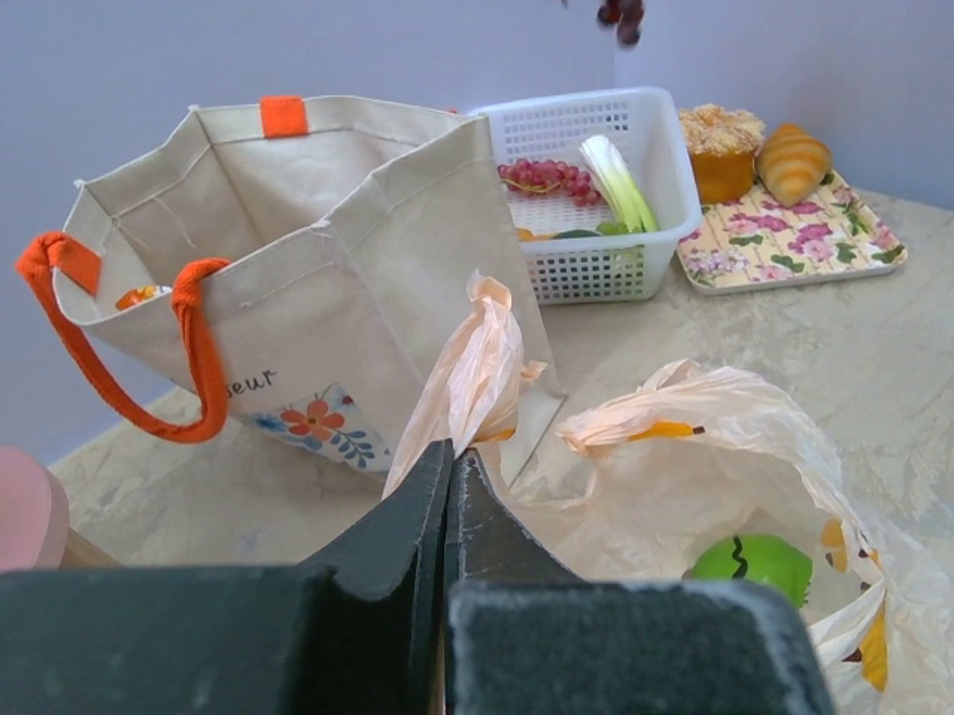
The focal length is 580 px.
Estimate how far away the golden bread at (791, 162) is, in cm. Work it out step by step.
Real span ≈ 8.3 cm
Edges: (769, 193), (811, 137)
Apparent span = √((811 − 769)² + (193 − 137)²) = 70 px
Depth = focal length × real span ÷ apparent span = 580 × 8.3 ÷ 70 = 68.8 cm
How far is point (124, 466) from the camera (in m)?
0.563
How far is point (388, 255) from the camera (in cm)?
35.3
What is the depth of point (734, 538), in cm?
33.7
